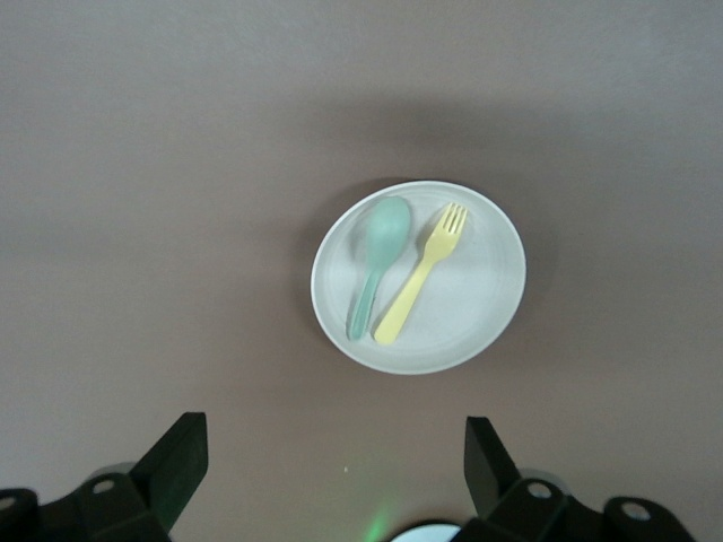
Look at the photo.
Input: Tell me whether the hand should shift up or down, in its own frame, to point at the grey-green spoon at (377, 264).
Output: up
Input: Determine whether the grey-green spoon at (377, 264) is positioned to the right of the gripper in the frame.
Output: yes
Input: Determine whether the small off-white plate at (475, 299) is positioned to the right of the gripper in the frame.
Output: yes
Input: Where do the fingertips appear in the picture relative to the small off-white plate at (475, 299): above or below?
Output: below
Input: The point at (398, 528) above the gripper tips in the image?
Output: no
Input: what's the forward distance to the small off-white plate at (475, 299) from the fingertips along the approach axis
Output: 0.280 meters
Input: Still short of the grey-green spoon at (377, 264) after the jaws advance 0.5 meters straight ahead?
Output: no
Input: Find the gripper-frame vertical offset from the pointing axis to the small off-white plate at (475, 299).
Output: 0.014 meters up
